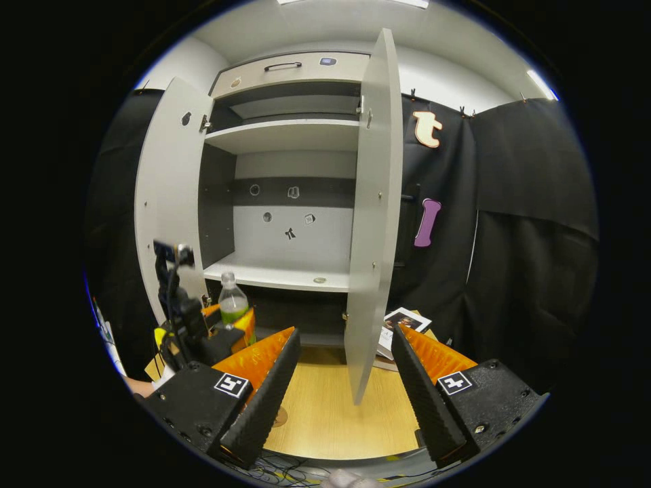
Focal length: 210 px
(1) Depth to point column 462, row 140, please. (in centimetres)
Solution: roughly 88.1 cm
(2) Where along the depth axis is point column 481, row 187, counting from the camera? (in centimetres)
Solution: roughly 89.3 cm
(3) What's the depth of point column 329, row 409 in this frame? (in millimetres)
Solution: roughly 353 mm
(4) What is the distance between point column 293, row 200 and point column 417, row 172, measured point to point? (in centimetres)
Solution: roughly 67.6 cm
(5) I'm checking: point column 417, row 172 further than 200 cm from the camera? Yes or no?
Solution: no
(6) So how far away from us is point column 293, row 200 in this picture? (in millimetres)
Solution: roughly 741 mm
